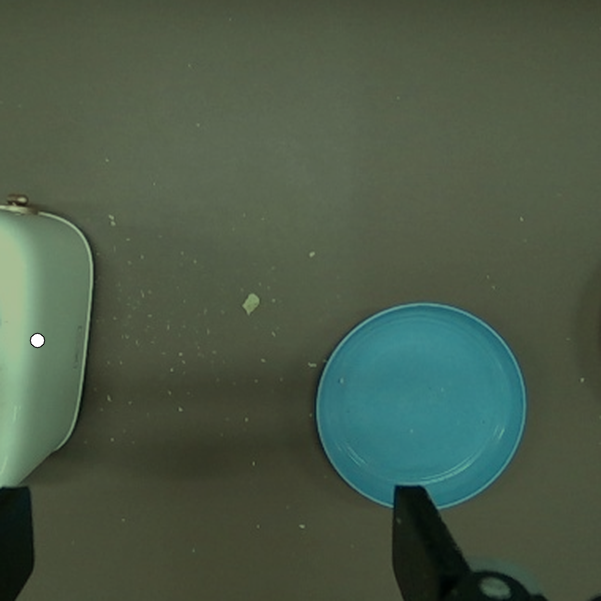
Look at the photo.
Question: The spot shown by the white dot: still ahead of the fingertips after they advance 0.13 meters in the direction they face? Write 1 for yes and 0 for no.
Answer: 1

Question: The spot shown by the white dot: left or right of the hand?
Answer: Left

